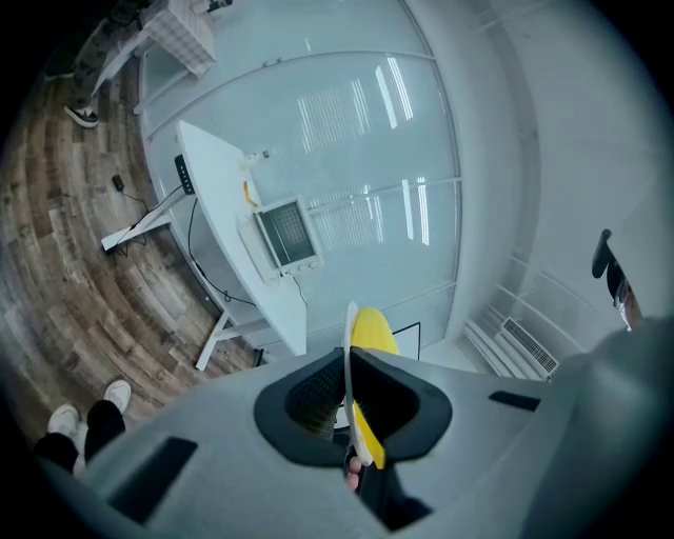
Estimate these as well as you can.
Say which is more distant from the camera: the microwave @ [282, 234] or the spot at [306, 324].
spot at [306, 324]
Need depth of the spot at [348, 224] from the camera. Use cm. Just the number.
114.1
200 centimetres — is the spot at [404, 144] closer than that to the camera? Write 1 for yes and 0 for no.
1
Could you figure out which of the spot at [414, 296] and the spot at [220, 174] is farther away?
spot at [414, 296]
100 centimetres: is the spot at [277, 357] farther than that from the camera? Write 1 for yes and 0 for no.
1
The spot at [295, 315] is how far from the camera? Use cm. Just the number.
97.2
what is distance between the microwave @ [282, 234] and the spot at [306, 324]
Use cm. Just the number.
98.0
